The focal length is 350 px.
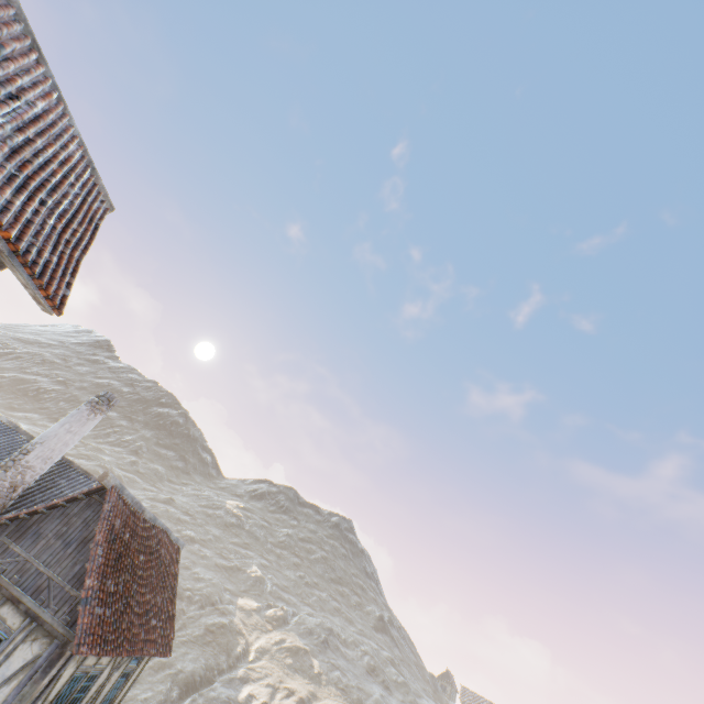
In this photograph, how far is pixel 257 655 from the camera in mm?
41656

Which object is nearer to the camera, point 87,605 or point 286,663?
point 87,605

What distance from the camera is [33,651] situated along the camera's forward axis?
803 cm

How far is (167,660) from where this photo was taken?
32.9m

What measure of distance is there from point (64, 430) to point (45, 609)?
4802mm

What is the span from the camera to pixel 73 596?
8617mm

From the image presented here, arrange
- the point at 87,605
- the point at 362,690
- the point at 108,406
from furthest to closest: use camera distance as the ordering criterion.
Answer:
the point at 362,690, the point at 108,406, the point at 87,605

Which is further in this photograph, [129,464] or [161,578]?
[129,464]

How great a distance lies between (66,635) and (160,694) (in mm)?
31661

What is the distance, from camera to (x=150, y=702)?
1108 inches

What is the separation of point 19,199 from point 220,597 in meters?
58.1

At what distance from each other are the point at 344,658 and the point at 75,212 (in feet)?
221

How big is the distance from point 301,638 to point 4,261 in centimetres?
6272

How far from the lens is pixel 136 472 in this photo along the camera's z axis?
77.8m

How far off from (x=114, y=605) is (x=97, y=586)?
122 centimetres

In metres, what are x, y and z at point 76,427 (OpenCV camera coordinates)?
(-8.76, 2.40, 11.20)

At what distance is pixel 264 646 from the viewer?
44.2 meters

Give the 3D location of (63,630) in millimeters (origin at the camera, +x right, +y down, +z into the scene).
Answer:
(-6691, 6461, 8156)

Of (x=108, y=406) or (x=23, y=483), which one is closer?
(x=23, y=483)

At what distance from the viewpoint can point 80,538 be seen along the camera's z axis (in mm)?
9422

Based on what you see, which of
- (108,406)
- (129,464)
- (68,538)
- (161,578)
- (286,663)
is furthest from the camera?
(129,464)

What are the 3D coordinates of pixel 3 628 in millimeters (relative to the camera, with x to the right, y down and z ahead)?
(-8106, 6441, 8195)

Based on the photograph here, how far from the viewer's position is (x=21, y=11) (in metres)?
5.93
